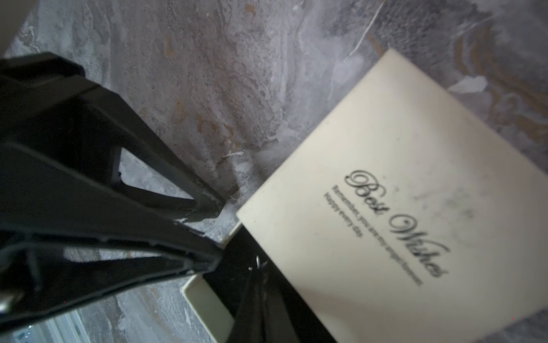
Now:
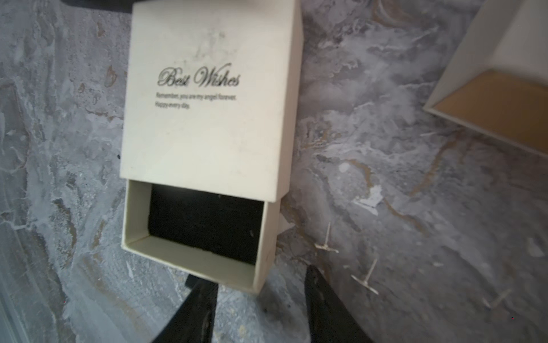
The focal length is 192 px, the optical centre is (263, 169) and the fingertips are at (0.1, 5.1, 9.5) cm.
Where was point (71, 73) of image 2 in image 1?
[130, 89]
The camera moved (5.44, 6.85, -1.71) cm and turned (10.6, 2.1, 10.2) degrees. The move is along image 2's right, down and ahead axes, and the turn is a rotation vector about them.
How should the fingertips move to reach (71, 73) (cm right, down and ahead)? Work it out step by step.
Match in image 1: (130, 89)
Lens distortion: small
Without the rotation = (130, 89) rotated by (-10.6, -2.1, -10.2) degrees = (117, 151)
Shift in y = 151 - 73 = 78 px
Pixels from centre = 151 - 169 = -18 px
Depth = (focal length · move down - pixels from centre · move ahead) / shift = (192 · 6.85 - (-18) · (-1.71)) / 78 = (1315.2 - 30.78) / 78 = 1284.42 / 78 = 16.5 cm
Right of the camera ≈ -16.5 cm
Down from the camera ≈ -7.7 cm
From the fingertips = (right, down, depth) - fingertips = (-16.5, -7.7, 16.5) - (0.1, 5.1, 9.5) = (-16.6, -12.8, 7.0) cm
Is that point where the fingertips would close? no
